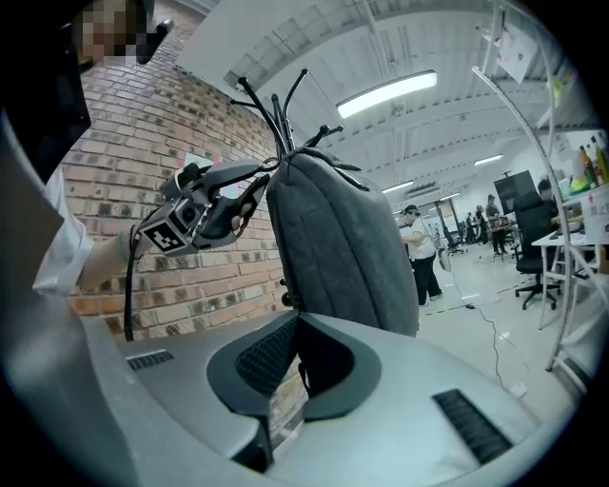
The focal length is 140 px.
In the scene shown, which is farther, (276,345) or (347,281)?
(347,281)

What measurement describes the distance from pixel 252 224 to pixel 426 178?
4.972 metres

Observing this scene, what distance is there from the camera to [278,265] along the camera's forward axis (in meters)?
0.878

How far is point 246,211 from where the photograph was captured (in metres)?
0.195

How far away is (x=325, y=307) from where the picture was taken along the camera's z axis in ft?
0.477

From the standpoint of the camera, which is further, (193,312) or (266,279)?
(266,279)

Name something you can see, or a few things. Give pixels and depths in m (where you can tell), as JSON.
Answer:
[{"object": "bag", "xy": [342, 248], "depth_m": 0.150}, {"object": "person", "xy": [417, 252]}]

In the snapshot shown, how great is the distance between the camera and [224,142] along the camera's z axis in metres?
0.715

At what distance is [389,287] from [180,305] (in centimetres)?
62.0

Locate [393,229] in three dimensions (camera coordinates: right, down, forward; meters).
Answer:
(0.139, -0.020, 0.205)

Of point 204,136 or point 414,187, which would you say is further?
point 414,187

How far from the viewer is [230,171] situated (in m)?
0.166

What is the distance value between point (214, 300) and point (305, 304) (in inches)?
21.30

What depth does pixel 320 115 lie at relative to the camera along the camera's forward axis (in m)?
1.643

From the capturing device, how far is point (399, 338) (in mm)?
62

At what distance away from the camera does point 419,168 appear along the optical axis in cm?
297.6

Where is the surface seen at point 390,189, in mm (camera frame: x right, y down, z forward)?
(2407, -1470, 3561)

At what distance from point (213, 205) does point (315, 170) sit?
15.4 centimetres
